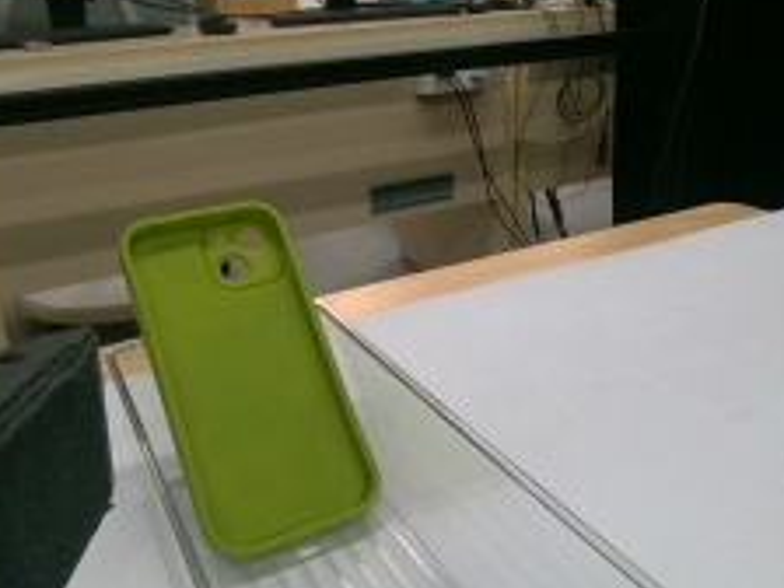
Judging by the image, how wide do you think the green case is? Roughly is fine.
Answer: 3in
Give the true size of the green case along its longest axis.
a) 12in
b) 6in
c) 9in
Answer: b)
